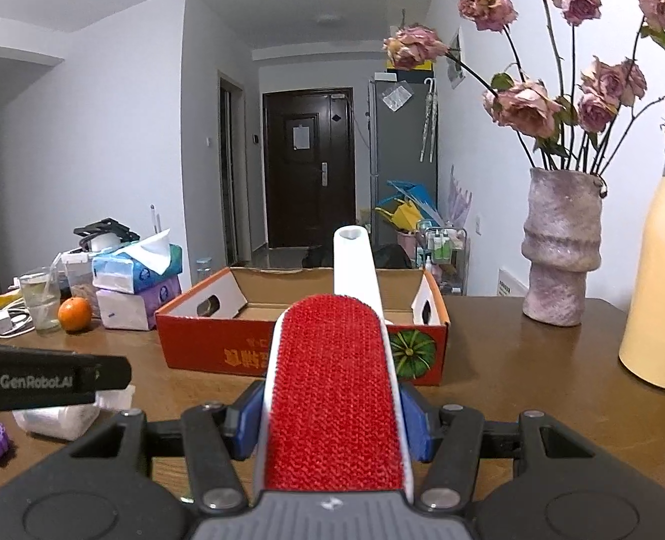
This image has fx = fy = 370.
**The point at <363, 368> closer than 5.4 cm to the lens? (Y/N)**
N.

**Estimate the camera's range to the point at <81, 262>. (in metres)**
0.549 m.

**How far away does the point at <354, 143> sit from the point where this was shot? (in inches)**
179.9 in.

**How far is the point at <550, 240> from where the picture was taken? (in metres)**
0.480 m.

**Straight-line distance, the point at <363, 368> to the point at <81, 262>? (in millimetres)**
617 mm.

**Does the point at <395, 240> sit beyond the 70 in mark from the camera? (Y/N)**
Y.

